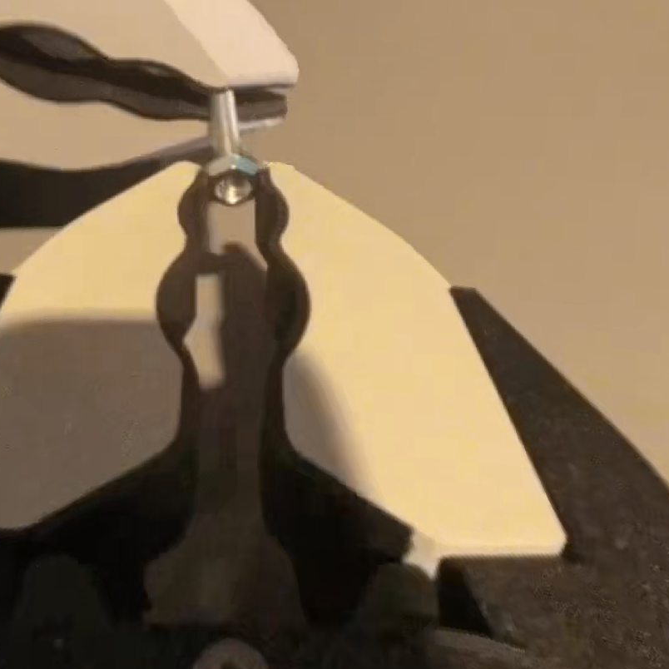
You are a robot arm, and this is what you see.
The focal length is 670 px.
How far does the point at <620, 515> lie from the point of view of this shot? A rough figure will do. Approximately 7 cm.
Please report the distance between the lens and the point at <446, 322>. A rough figure will do. Approximately 9 cm.
Depth estimate for the point at <603, 439>, please. A rough figure will do. Roughly 8 cm.
Tell me how far into the scene the point at <156, 237> sits, measured from the camera. A rough figure will do. 10 cm.
is the point at <437, 507> nearer to camera compared to the point at <567, 194> yes
Guess how far the point at <225, 250> is from the lens. A rough figure will do. Somewhere near 20 cm.
Estimate the true distance between the point at <567, 194> and the point at <225, 250>. A rough figure will do. Approximately 11 cm.
